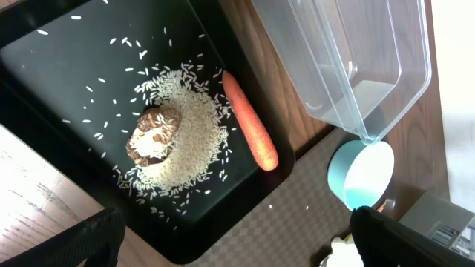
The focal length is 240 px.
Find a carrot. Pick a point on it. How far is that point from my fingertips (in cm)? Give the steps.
Where the fingertips would meet: at (236, 219), depth ≈ 9.5 cm
Carrot: at (257, 138), depth ≈ 28.7 cm
Forward = object depth - fingertip depth = 28.7 - 9.5 = 19.2 cm
Right of the fingertips ≈ 2.3 cm
Down from the fingertips ≈ -2.8 cm
Distance = sqrt(forward^2 + right^2 + down^2) = sqrt(19.2^2 + 2.3^2 + (-2.8)^2) = 19.5 cm
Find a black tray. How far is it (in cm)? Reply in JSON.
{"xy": [53, 63], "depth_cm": 19.7}
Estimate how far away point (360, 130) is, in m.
0.263
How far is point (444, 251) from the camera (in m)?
0.061
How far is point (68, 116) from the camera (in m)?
0.212
